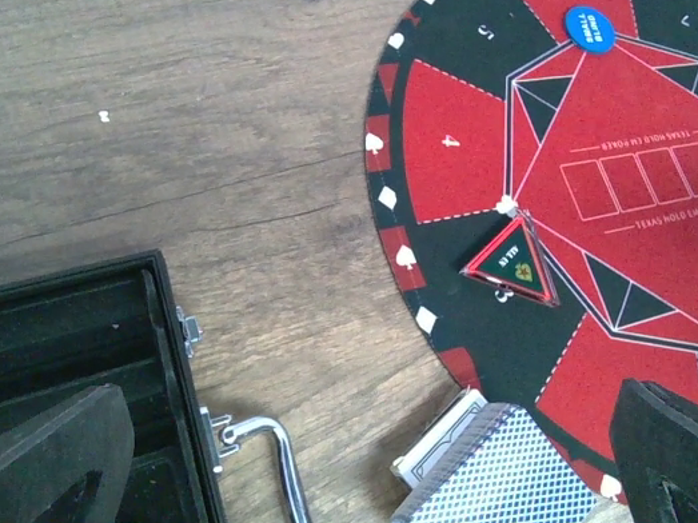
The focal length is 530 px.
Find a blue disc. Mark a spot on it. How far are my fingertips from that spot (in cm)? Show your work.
Where the fingertips would meet: at (371, 415), depth: about 9.5 cm
Blue disc: at (590, 27), depth: about 45.8 cm
Forward = object depth - fingertip depth = 45.8 - 9.5 = 36.3 cm
Right of the fingertips: about 19.6 cm
Down from the fingertips: about -20.9 cm
Straight-line distance = sqrt(forward^2 + right^2 + down^2) = sqrt(36.3^2 + 19.6^2 + (-20.9)^2) = 46.2 cm
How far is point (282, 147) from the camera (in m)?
0.350
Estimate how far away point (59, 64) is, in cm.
33.4
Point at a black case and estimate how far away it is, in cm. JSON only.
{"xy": [23, 346], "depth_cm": 26.1}
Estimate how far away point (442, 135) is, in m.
0.381
